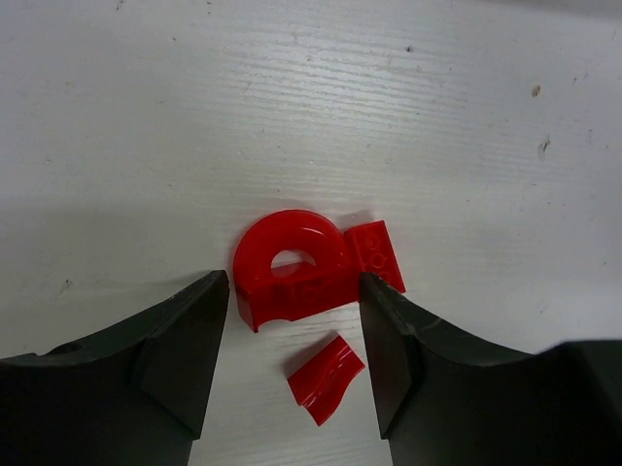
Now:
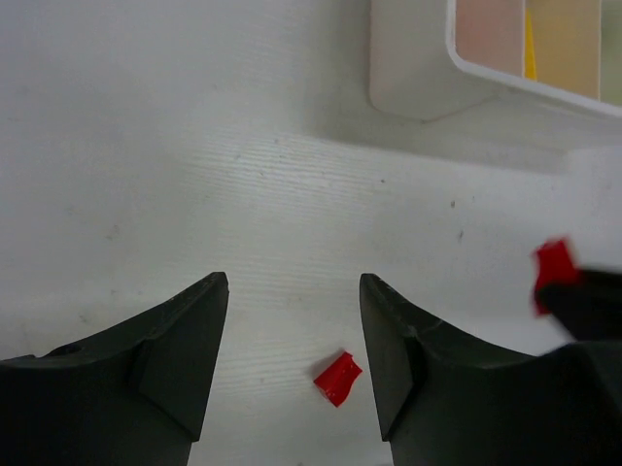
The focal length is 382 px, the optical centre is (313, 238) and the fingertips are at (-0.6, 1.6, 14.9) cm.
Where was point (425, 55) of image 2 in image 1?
out of view
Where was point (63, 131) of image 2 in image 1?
out of view
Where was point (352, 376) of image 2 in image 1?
[351, 373]
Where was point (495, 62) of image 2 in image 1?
out of view
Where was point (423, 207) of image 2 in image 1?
[484, 97]
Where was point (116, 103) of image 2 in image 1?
out of view
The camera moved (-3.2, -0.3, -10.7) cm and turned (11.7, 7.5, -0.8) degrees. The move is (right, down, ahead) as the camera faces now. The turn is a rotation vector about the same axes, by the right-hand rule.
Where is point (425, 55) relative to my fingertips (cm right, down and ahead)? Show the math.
Match in image 1: out of view, so can't triangulate
Estimated depth ≈ 20.7 cm
Right of the camera = (x − centre x) × depth / focal length = (425 − 313) × 20.7 / 382 = 6.1 cm
Down from the camera = (y − centre y) × depth / focal length = (55 − 238) × 20.7 / 382 = -9.9 cm
From the fingertips = (right, down, depth) − fingertips = (6.1, -9.9, 20.7) − (-0.6, 1.6, 14.9) = (6.7, -11.5, 5.8) cm
Would the fingertips close on that exact spot? no
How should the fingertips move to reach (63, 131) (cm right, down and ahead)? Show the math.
Match in image 1: out of view, so can't triangulate
Estimated depth ≈ 20.2 cm
Right of the camera ≈ -13.4 cm
Down from the camera ≈ -5.7 cm
From the fingertips = (right, down, depth) − fingertips = (-13.4, -5.7, 20.2) − (-0.6, 1.6, 14.9) = (-12.8, -7.3, 5.3) cm
Would the fingertips close on that exact spot? no
